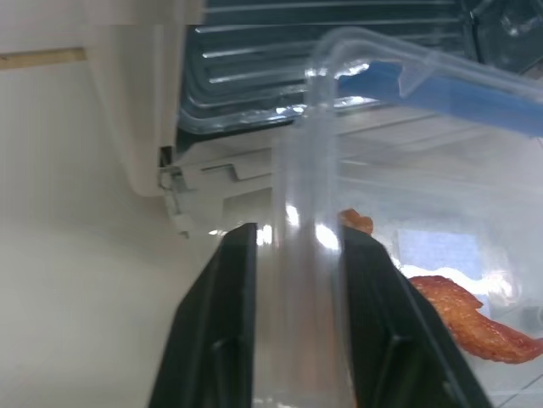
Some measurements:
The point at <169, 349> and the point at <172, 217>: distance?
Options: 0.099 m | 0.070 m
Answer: 0.099 m
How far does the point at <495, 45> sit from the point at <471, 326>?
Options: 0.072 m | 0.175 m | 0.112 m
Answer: 0.175 m
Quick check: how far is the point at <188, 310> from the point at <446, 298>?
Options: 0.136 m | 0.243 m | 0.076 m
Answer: 0.136 m
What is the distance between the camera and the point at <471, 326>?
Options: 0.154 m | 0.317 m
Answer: 0.154 m
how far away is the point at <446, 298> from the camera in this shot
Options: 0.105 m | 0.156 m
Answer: 0.156 m
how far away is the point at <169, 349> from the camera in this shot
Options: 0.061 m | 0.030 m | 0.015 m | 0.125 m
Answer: 0.061 m
